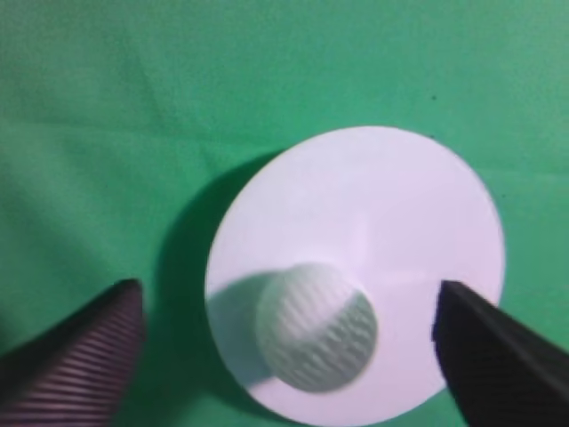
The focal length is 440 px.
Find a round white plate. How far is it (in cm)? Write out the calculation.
Pixel: (391, 205)
Edges: (267, 407), (434, 141)
Size in pixels = √((434 - 267)² + (407 - 141)²) = 314 px
Real size ≈ 12.0 cm
Depth = focal length × real size / size in pixels = 440 × 12.0 / 314 = 16.8 cm
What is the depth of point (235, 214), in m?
0.16
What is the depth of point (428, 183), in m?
0.17
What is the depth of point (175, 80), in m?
0.17
